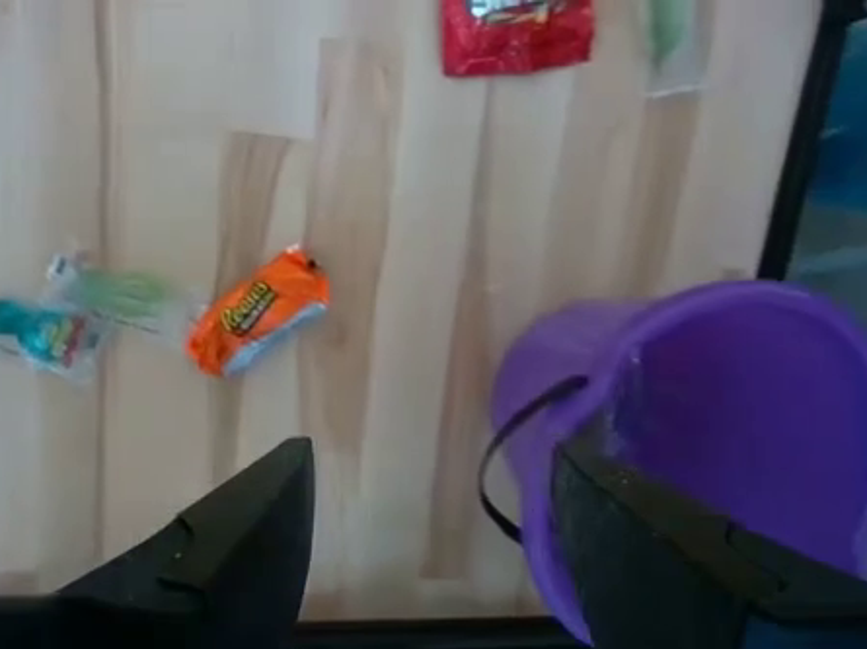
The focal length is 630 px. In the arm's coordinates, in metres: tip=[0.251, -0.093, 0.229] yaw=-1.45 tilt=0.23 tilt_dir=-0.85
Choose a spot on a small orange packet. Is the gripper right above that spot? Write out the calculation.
Small orange packet: pixel (279, 301)
Going straight down, the gripper lands at: (316, 302)
Gap right in the picture ~ -0.018 m
Gap up in the picture ~ 0.000 m
Picture right, in the arm's axes = (cos(yaw), sin(yaw)) = (cos(-1.45), sin(-1.45)) = (0.121, -0.993)
Picture up, in the arm's axes = (-sin(yaw), cos(yaw)) = (0.993, 0.121)
Move = gap right * picture right + gap up * picture up = -0.018 * (0.121, -0.993) + 0.000 * (0.993, 0.121) = (-0.002, 0.018) m
Goal = tip + move = (0.251, -0.093) + (-0.002, 0.018) = (0.249, -0.075) m
Distance to move = sqrt((-0.002)**2 + 0.018**2) = 0.018 m
Lined up (within 0.02 m)? 0.018 < 0.02, so yes
